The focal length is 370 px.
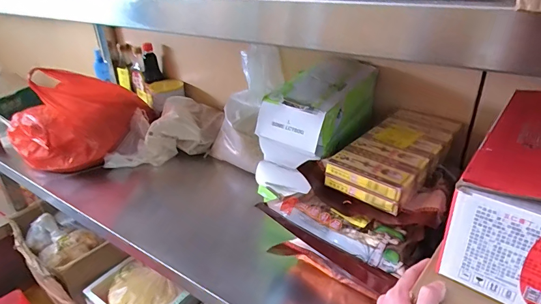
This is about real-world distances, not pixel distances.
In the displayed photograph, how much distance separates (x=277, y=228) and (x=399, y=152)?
1.110 feet

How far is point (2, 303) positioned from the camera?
3.619 ft

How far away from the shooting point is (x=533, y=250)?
32.5 cm

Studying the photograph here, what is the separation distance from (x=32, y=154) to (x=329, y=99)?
753 mm

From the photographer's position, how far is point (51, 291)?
95.9 cm

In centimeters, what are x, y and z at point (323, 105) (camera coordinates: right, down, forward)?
(8.8, -7.7, 61.6)

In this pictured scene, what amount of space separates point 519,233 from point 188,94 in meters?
0.908

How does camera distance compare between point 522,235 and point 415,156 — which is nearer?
point 522,235

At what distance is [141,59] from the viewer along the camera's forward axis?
3.732 feet

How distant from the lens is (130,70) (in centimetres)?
122.1

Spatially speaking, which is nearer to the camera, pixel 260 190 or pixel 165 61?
pixel 260 190

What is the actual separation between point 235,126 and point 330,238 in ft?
1.272

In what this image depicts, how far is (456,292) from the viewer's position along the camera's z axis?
37.8 cm

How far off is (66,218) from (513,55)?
1204 mm

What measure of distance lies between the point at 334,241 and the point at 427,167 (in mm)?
189

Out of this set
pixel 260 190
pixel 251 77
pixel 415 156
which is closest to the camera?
pixel 415 156

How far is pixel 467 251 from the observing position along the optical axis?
1.208 feet

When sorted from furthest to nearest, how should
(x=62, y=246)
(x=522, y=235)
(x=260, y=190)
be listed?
(x=62, y=246) → (x=260, y=190) → (x=522, y=235)

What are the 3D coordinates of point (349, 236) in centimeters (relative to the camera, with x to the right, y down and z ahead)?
(11.4, 12.3, 54.3)

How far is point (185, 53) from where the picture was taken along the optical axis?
111.2 cm

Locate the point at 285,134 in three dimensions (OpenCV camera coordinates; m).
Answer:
(0.026, -0.029, 0.633)

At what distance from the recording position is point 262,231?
818mm

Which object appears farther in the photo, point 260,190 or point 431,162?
point 260,190
